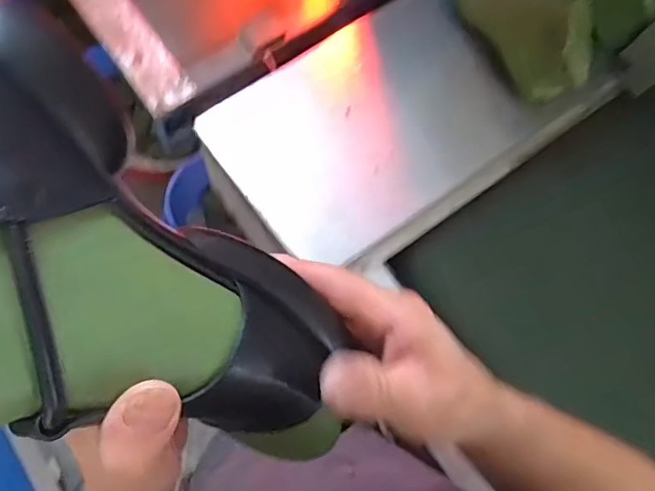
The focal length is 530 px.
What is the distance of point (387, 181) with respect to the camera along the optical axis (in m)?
0.663

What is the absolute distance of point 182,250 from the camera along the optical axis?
0.215 meters

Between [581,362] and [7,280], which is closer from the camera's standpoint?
[7,280]

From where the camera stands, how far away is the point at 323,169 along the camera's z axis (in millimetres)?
665

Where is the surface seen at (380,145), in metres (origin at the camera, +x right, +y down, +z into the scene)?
(0.061, -0.124, 0.676)

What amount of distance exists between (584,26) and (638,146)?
0.232 meters

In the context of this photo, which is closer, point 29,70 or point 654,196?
point 29,70

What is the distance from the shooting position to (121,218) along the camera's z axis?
0.651ft

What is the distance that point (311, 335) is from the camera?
9.44 inches

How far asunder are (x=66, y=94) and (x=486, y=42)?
2.078ft

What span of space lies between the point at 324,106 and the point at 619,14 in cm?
38.2

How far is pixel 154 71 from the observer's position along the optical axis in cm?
76.7

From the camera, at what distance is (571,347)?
3.060ft

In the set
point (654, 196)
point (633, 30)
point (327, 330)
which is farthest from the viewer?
point (654, 196)

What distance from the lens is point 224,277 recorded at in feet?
0.730

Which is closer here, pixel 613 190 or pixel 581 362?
pixel 613 190

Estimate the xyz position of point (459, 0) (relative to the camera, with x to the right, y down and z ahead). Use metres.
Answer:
(0.169, -0.322, 0.732)

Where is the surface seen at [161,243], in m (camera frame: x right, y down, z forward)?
(-0.068, -0.001, 0.210)

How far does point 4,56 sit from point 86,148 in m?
0.039

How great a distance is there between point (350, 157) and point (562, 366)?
57.2 centimetres

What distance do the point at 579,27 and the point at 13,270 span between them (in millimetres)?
658

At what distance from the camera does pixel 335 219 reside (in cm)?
65.7

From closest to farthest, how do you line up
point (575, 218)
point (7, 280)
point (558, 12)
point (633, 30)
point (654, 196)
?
point (7, 280)
point (558, 12)
point (633, 30)
point (654, 196)
point (575, 218)
